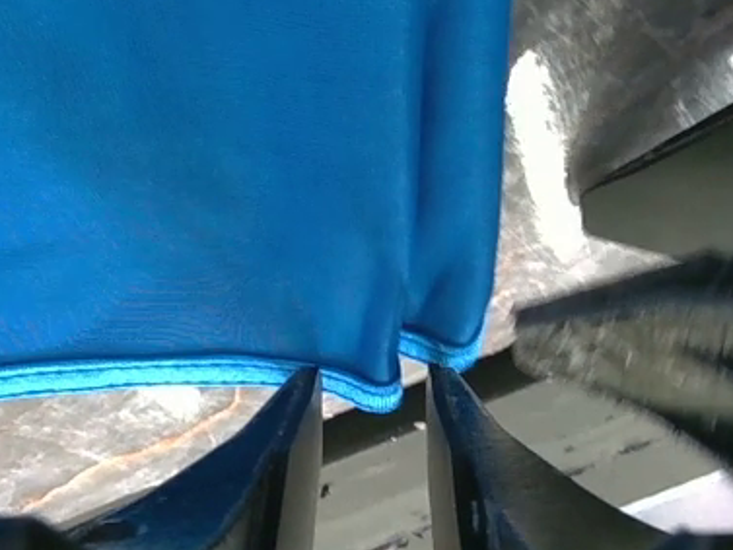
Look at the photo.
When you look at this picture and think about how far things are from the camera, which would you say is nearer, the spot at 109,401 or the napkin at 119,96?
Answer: Should be the napkin at 119,96.
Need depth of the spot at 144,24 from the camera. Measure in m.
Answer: 0.106 m or so.
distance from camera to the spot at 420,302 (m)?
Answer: Looks like 0.149 m.
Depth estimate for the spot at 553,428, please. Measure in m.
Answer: 0.231 m, roughly.
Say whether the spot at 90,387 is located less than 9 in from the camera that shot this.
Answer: yep
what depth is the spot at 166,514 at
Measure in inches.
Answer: Its depth is about 3.1 in.
